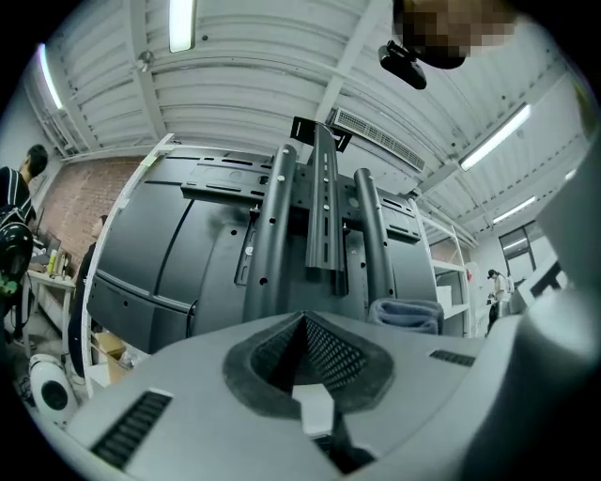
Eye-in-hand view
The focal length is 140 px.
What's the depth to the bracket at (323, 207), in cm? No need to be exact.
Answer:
31 centimeters.
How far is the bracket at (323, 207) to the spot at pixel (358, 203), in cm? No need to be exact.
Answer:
11 centimeters.
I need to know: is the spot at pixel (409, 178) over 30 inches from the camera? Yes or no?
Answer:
Yes.
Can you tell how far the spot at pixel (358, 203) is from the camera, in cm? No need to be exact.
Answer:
35 centimeters.
